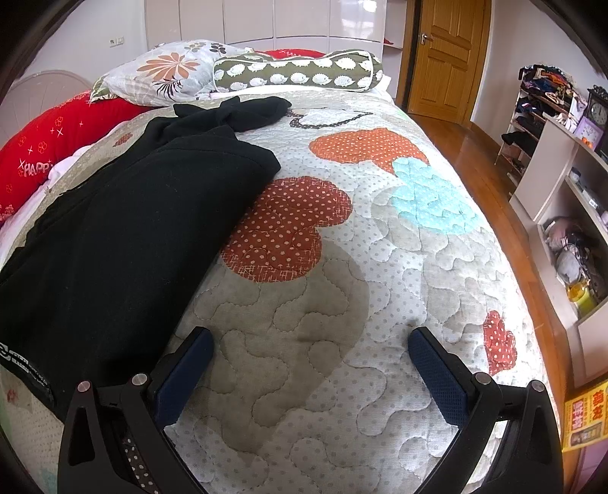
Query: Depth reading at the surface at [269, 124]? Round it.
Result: The camera sees the surface at [269, 124] at a depth of 10 inches.
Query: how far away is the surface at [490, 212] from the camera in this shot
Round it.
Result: From the viewpoint of this photo, the surface at [490, 212] is 41 inches away.
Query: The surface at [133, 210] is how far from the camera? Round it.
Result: From where the picture was taken, the surface at [133, 210] is about 4 inches away.
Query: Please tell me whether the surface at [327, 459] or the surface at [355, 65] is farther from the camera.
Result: Of the pair the surface at [327, 459] and the surface at [355, 65], the one farther out is the surface at [355, 65].
